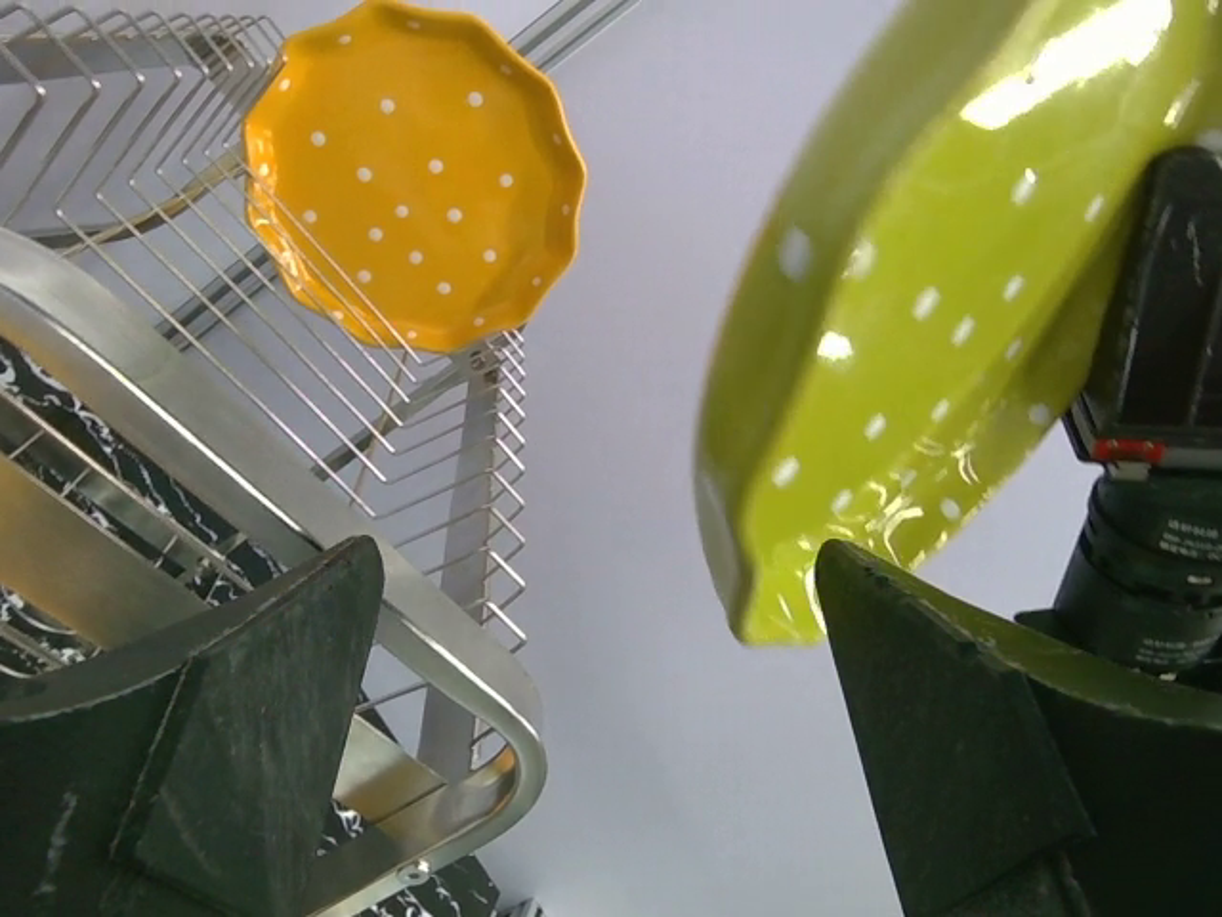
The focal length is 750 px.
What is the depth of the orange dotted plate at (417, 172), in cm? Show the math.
True size: about 18.9 cm
Opposite edges: (249, 158), (581, 195)
Apparent size = sqrt((581 - 249)^2 + (195 - 158)^2) = 334 px
Depth = focal length * true size / apparent size = 750 * 18.9 / 334 = 42.4 cm
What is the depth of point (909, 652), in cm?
10.9
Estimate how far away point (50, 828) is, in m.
0.06
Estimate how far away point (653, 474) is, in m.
0.74
